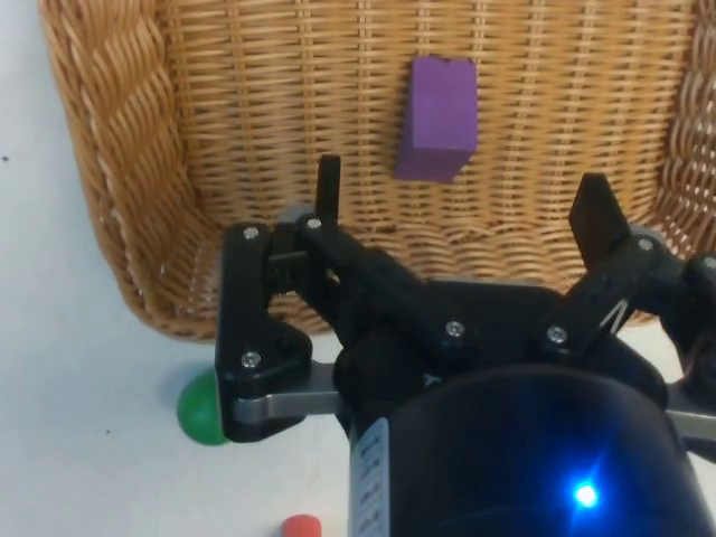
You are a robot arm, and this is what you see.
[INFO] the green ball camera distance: 37.9 centimetres.
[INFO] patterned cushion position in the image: Not visible.
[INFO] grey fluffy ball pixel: Not in view.
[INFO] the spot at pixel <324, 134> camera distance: 32.2 centimetres.
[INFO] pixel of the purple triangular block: <439, 119>
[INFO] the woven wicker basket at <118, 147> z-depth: 26.6 centimetres.
